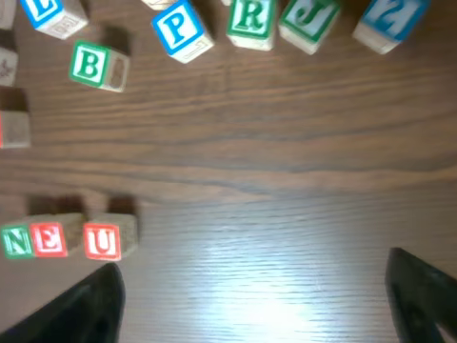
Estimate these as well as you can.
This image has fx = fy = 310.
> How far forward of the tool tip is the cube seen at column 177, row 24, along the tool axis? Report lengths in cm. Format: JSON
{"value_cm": 17}
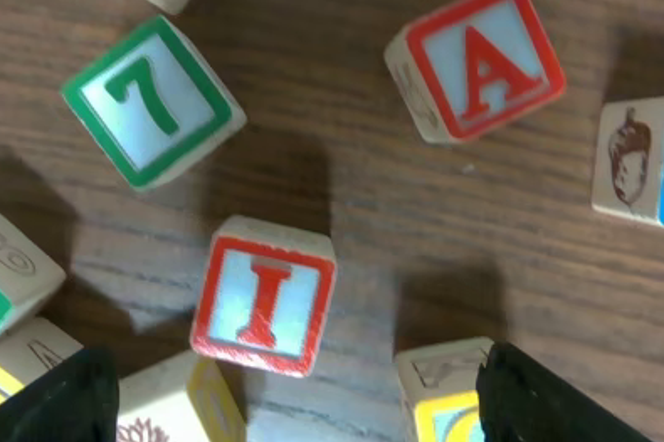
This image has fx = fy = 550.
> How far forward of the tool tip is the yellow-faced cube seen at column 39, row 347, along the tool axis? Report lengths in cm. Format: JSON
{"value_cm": 4}
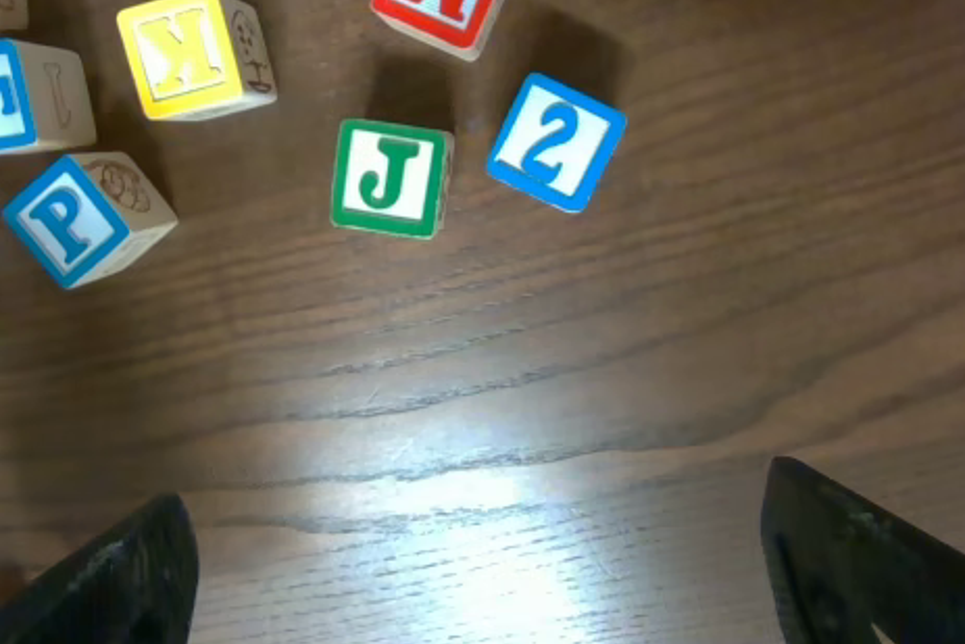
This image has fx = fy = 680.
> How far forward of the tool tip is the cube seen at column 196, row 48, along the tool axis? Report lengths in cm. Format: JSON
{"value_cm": 12}
